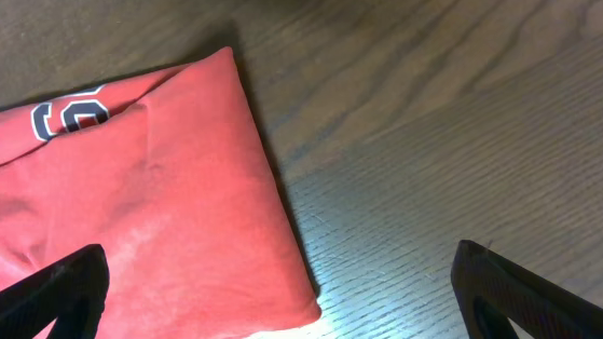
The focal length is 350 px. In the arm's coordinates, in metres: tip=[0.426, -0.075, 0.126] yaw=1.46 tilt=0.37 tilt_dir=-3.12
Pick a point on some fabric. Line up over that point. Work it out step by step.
Fabric: pixel (149, 184)
Going straight down, the gripper lands at: (288, 183)
Error right in the picture ≈ -0.078 m
Error up in the picture ≈ 0.004 m
Picture right, in the arm's axes = (cos(yaw), sin(yaw)) = (cos(1.46), sin(1.46)) = (0.111, 0.994)
Picture up, in the arm's axes = (-sin(yaw), cos(yaw)) = (-0.994, 0.111)
Move = error right · picture right + error up · picture up = -0.078 · (0.111, 0.994) + 0.004 · (-0.994, 0.111) = (-0.013, -0.077) m
Target = tip + move = (0.426, -0.075) + (-0.013, -0.077) = (0.413, -0.152) m
Distance to move = √((-0.013)² + (-0.077)²) = 0.078 m
Already lined up (within 0.02 m)? 0.078 ≥ 0.02, so no
